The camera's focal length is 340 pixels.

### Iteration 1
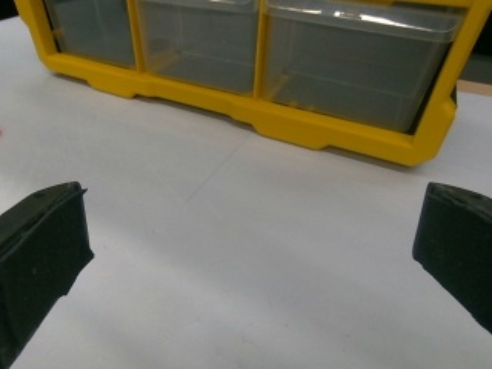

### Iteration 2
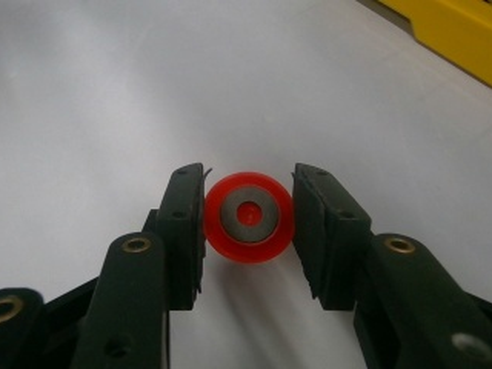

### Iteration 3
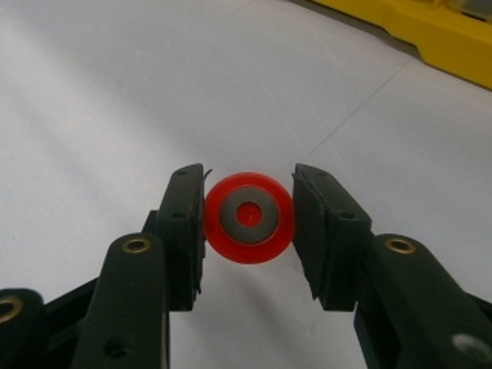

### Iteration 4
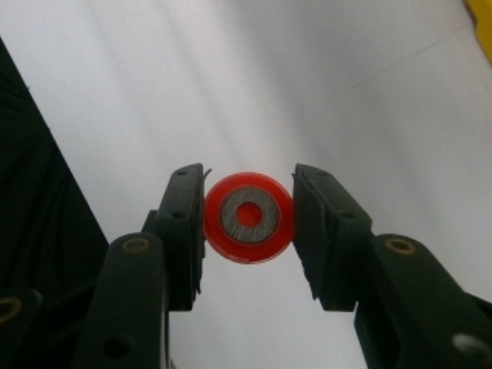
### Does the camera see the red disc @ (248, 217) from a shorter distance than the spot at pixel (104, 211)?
yes

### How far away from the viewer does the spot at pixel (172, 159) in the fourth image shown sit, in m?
about 0.256 m

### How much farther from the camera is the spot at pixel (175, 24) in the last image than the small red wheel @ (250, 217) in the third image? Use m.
0.160 m

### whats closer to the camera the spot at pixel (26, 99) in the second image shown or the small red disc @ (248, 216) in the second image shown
the small red disc @ (248, 216) in the second image shown

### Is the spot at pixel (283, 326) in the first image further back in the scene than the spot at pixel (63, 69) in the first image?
no

